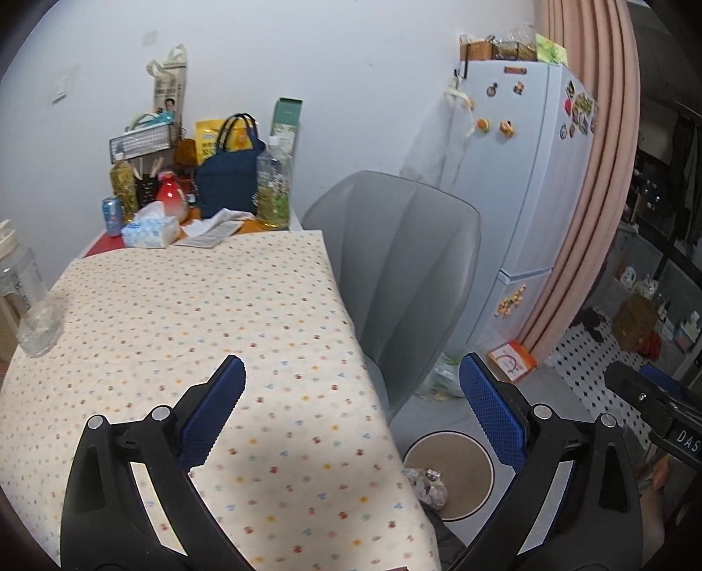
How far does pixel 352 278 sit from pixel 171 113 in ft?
2.729

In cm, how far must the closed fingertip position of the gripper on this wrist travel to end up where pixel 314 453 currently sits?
17.9

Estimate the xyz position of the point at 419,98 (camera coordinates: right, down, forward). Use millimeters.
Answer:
(301, -802, 960)

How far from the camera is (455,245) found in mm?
511

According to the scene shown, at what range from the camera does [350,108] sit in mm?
921

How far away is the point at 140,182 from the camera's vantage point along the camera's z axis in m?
0.651

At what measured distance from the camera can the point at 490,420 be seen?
3.18 inches

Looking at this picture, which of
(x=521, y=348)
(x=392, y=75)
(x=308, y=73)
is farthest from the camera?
(x=521, y=348)

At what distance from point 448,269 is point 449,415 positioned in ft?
2.756

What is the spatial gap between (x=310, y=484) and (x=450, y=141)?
1.280 meters

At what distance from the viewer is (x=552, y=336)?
44.00 inches

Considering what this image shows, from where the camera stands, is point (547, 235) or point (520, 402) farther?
point (547, 235)

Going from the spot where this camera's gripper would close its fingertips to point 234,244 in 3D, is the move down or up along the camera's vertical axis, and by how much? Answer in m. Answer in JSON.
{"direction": "up", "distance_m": 0.116}

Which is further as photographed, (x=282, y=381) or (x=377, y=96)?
(x=377, y=96)

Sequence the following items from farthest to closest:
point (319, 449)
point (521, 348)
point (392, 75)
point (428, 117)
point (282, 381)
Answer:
point (521, 348)
point (428, 117)
point (392, 75)
point (282, 381)
point (319, 449)

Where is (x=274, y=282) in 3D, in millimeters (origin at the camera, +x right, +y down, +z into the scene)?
(-135, 3, 471)

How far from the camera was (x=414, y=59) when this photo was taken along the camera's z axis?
2.778 feet

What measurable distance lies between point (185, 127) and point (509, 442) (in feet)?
3.729

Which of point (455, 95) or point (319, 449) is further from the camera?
point (455, 95)

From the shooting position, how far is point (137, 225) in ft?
1.608

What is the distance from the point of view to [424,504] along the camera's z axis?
55.6 cm

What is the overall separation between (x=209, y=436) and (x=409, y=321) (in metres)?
0.557

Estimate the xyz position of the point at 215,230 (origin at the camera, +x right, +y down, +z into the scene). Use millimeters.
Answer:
(-341, -127, 612)

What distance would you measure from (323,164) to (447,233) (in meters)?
0.686

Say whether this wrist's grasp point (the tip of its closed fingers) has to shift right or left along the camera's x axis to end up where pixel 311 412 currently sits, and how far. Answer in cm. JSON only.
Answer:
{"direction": "left", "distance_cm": 4.4}

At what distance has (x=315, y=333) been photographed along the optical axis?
0.383m

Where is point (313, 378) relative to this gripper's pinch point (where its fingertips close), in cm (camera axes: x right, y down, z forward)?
(-4.5, 8.5, 18.5)
